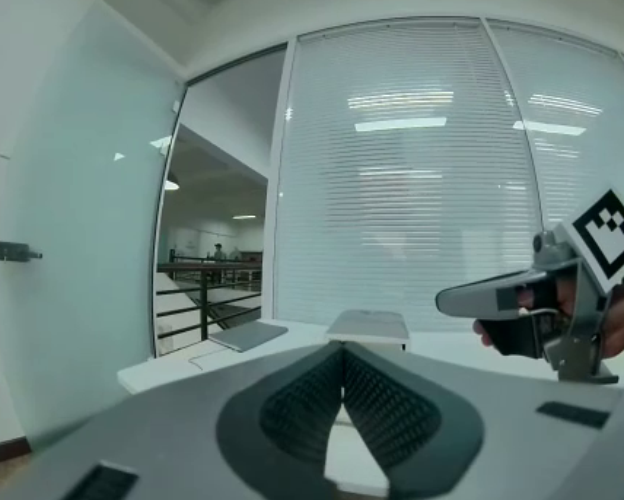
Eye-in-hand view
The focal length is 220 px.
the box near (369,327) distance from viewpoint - 54.4 cm
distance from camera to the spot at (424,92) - 72.2 cm
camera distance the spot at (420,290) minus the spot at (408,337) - 27.4 cm
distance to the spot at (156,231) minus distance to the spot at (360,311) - 59.5 cm
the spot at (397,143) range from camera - 76.4 cm
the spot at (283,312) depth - 90.9 cm
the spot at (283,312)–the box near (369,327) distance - 45.5 cm
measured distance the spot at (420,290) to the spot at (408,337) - 32.6 cm
